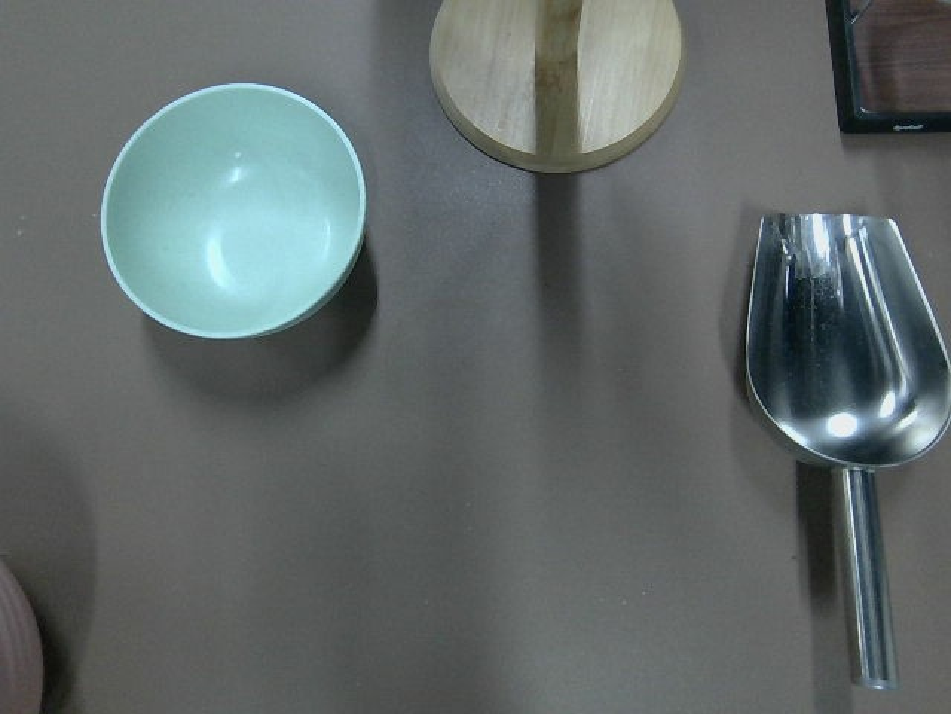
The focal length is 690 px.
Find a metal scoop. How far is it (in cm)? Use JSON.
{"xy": [847, 357], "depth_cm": 34.9}
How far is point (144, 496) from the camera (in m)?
0.376
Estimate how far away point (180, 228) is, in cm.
38.2
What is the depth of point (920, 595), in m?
0.348
